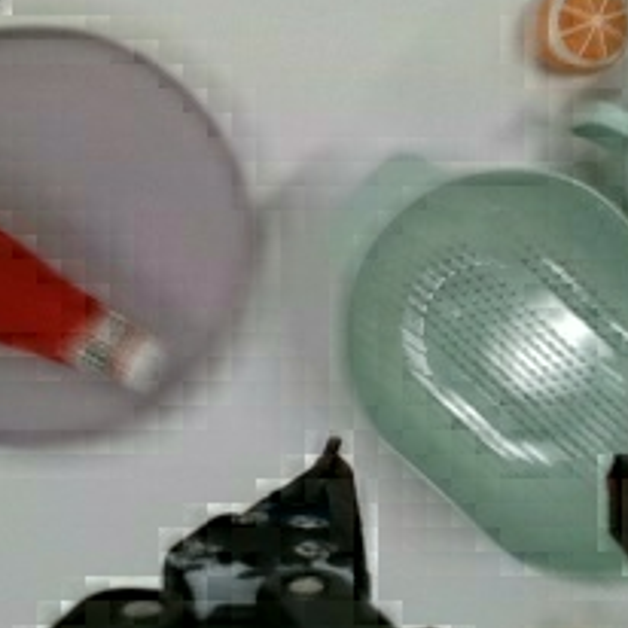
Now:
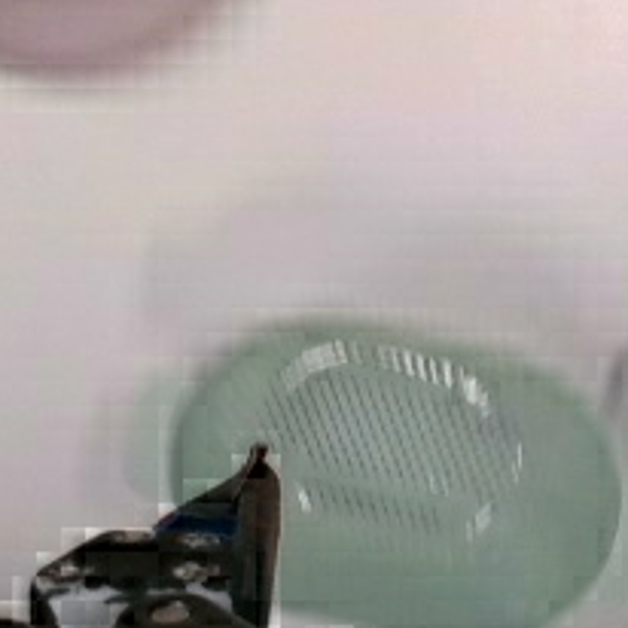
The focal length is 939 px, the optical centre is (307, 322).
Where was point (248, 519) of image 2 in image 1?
on the gripper
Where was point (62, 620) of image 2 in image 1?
on the gripper
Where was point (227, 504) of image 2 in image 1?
on the gripper
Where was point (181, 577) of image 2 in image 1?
on the gripper
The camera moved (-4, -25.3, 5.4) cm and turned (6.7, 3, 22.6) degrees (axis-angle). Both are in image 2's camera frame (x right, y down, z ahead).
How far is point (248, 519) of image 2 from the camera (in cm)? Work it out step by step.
Match in image 1: it moves with the camera, so can't triangulate
Estimated depth ≈ 13.1 cm
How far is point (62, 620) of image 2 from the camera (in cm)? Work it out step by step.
Match in image 1: it moves with the camera, so can't triangulate
Estimated depth ≈ 10.7 cm
